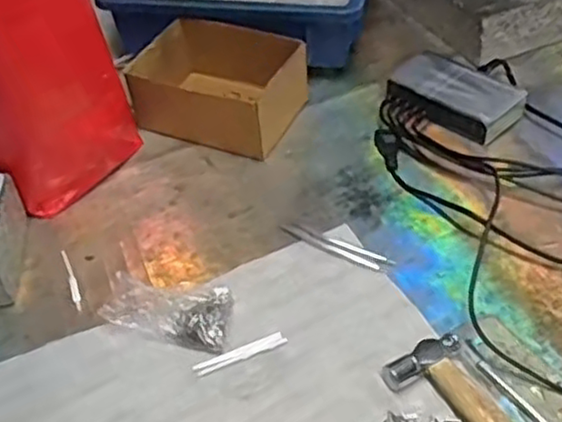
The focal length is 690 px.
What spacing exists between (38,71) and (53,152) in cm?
8.3

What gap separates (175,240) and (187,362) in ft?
0.403

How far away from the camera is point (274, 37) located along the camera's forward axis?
27.11 inches

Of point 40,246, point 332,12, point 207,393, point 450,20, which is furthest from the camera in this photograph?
point 450,20

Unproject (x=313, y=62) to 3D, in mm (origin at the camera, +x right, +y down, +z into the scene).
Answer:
(35, -159, 742)

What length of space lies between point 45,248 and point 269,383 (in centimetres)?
24.5

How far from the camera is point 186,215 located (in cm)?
62.1

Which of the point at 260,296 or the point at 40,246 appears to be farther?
the point at 40,246

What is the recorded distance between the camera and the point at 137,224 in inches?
24.29

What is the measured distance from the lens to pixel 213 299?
54.3 centimetres

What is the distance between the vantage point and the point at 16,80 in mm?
546

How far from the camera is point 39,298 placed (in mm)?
568

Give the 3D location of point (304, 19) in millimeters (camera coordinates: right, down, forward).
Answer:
(24, -193, 704)

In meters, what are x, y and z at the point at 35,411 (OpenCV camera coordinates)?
(-0.174, 0.142, 0.489)

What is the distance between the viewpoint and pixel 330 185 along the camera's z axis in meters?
0.642

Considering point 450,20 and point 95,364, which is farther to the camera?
point 450,20

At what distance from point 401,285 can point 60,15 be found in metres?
0.343

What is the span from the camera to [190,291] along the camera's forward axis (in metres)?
0.538

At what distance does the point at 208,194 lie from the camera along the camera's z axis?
64.2 cm

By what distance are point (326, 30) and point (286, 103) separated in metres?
0.103

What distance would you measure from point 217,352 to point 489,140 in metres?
0.334

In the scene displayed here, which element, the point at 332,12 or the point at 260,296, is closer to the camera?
the point at 260,296

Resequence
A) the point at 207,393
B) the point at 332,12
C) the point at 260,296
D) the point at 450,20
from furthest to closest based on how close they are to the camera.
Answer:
the point at 450,20 > the point at 332,12 > the point at 260,296 > the point at 207,393
